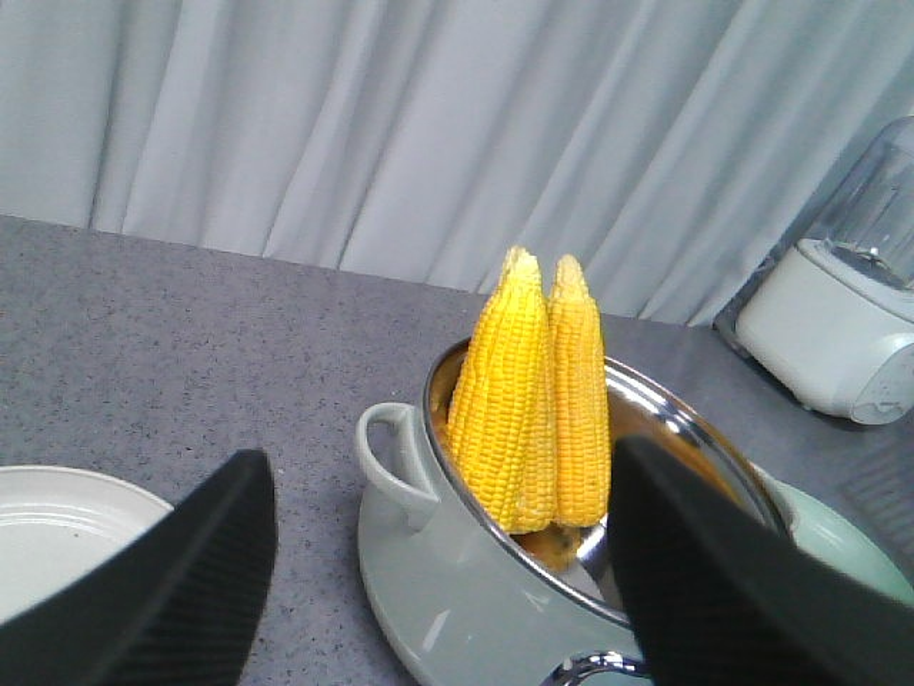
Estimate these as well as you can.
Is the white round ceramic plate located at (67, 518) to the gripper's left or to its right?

left

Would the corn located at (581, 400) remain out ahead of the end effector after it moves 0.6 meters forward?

no

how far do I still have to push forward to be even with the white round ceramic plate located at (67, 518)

0.221 meters

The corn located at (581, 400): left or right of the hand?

right

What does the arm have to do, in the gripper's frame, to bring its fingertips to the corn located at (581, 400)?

right by 0.098 meters; down by 0.154 meters; forward by 0.312 meters

